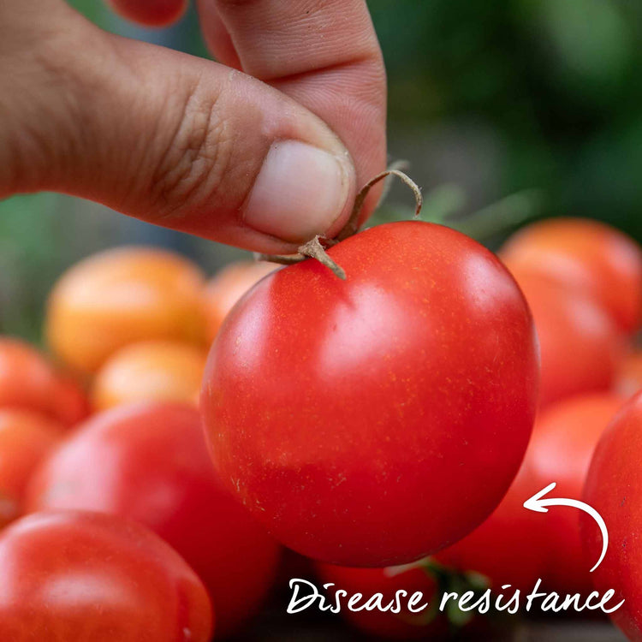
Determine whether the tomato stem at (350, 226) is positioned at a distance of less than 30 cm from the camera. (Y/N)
Y

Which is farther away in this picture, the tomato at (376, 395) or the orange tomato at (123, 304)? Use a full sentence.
Of the tomato at (376, 395) and the orange tomato at (123, 304), the camera is farther from the orange tomato.

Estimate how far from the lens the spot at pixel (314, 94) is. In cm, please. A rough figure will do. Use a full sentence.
From where the picture was taken, the spot at pixel (314, 94) is about 21 cm away.

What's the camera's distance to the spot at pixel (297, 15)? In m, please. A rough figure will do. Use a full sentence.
In this image, the depth of the spot at pixel (297, 15) is roughly 0.20 m.

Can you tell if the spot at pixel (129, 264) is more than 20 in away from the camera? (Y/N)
N

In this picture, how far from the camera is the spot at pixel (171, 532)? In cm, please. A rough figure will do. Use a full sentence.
The range from the camera to the spot at pixel (171, 532) is 22 cm.

